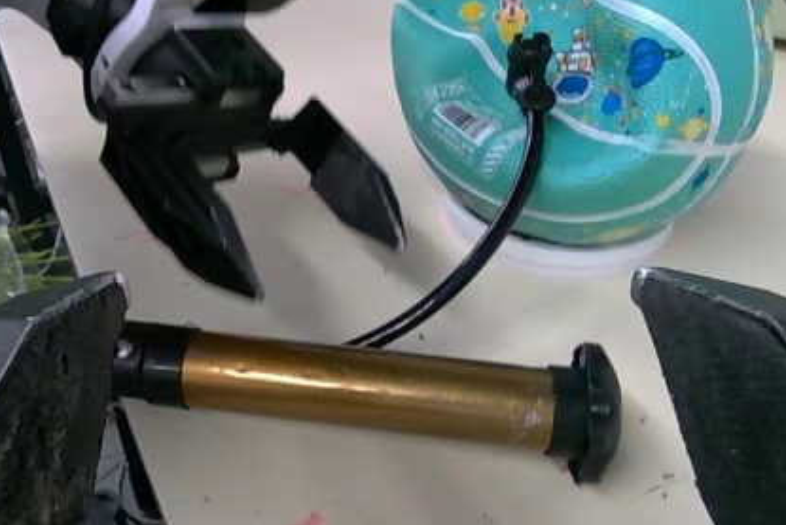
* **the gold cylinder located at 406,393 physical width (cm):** 2.6
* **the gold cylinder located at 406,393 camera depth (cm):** 25.3
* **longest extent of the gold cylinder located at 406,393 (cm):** 12.8
